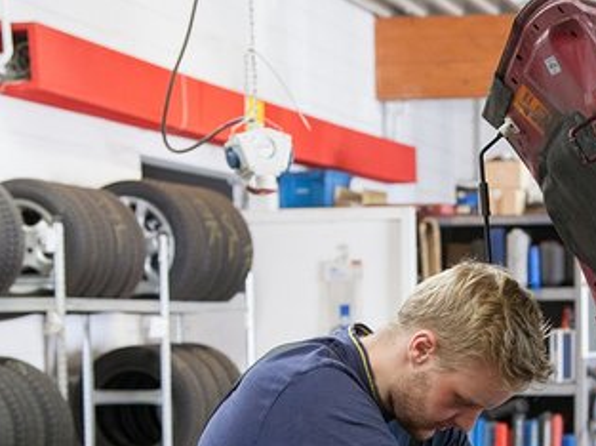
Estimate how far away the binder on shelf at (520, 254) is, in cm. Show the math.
Opposite edges: (518, 228), (518, 282)
True size ≈ 28.7 cm
Size in pixels = 282 − 228 = 54 px
Focal length ≈ 1500 px
Distance = focal length × true size ÷ size in pixels = 1500 × 28.7 ÷ 54 = 797.2 cm
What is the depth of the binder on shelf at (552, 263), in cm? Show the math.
Opposite edges: (554, 238), (554, 287)
True size ≈ 26.3 cm
Size in pixels = 287 − 238 = 49 px
Distance = focal length × true size ÷ size in pixels = 1500 × 26.3 ÷ 49 = 805.1 cm
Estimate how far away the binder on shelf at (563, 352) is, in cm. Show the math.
Opposite edges: (561, 328), (562, 382)
True size ≈ 28.5 cm
Size in pixels = √((562 − 561)² + (382 − 328)²) = 54 px
Distance = focal length × true size ÷ size in pixels = 1500 × 28.5 ÷ 54 = 791.7 cm
